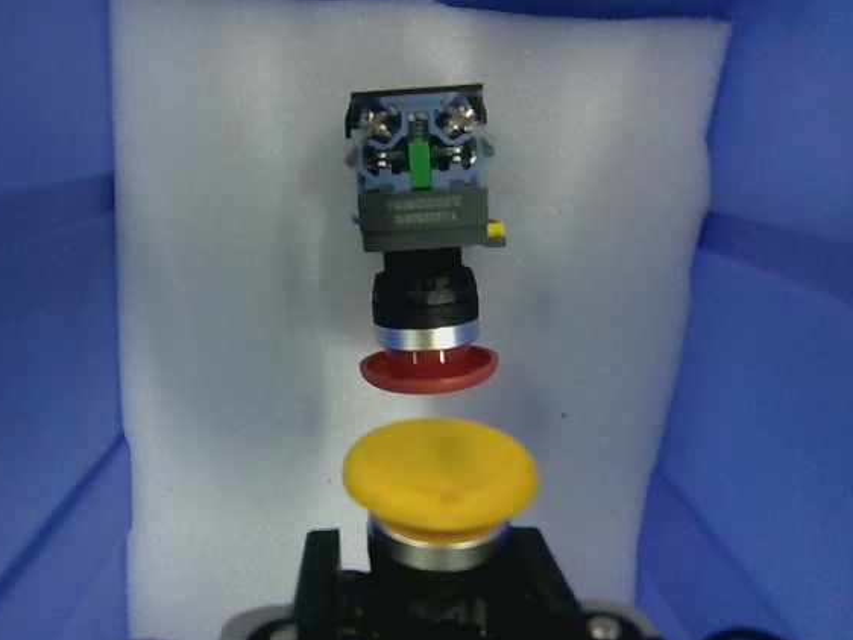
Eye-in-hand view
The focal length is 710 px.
- Please work out how wide the yellow button at (x=436, y=478) is. Measure in cm.
- 4.0 cm.
- What's the distance from my viewpoint to the yellow button at (x=436, y=478)? Measure in cm.
- 14.2 cm.
